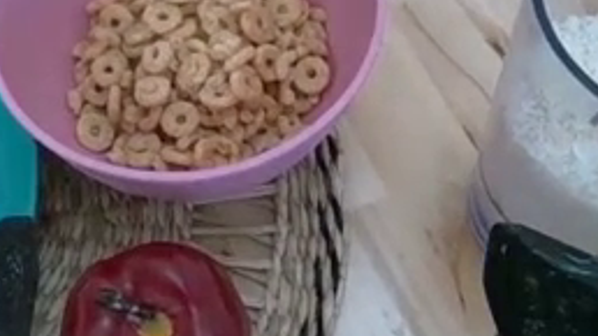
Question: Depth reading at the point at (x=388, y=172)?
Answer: Roughly 0.342 m.

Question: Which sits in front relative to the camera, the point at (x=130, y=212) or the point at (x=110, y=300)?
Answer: The point at (x=110, y=300) is nearer.

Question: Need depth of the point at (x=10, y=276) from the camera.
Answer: I'd say 0.089 m.

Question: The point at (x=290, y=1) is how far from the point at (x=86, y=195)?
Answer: Approximately 0.126 m.

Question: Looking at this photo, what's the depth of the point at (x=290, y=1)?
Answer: That's 0.330 m.

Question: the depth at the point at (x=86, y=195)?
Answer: About 0.327 m from the camera.

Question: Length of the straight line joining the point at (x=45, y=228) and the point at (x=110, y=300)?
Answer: roughly 0.104 m

